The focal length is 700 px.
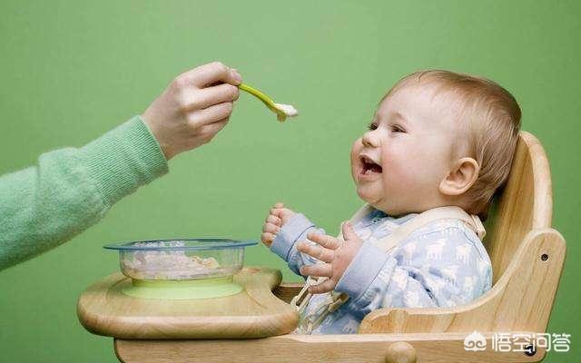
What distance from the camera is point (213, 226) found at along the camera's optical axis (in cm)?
151

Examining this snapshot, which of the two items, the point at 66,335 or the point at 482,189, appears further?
the point at 66,335

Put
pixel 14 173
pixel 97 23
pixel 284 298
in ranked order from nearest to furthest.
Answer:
1. pixel 14 173
2. pixel 284 298
3. pixel 97 23

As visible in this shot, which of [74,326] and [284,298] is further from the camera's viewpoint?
[74,326]

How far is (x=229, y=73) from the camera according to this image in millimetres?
859

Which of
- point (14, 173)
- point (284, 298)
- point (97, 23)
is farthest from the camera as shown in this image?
point (97, 23)

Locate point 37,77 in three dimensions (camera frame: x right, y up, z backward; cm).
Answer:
(-54, 22, -149)

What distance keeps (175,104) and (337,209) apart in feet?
2.52

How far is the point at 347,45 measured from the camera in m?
1.52

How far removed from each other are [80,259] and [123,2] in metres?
0.56

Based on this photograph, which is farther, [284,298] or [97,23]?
[97,23]

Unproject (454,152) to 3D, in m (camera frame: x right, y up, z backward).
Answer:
(0.21, 0.04, -0.92)

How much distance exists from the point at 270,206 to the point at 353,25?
0.43 m

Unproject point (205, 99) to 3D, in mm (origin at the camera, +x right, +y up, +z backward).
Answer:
(-100, 97, -828)

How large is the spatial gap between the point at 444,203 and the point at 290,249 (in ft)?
0.75

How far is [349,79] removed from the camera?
152cm

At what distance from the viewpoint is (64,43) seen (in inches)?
58.5

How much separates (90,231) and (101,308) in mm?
821

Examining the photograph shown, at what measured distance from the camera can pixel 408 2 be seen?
1525mm

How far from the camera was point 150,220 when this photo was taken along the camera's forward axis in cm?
151

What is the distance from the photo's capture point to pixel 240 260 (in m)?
0.87

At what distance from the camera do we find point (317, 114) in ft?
4.97

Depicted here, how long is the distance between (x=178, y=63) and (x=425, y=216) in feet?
2.57
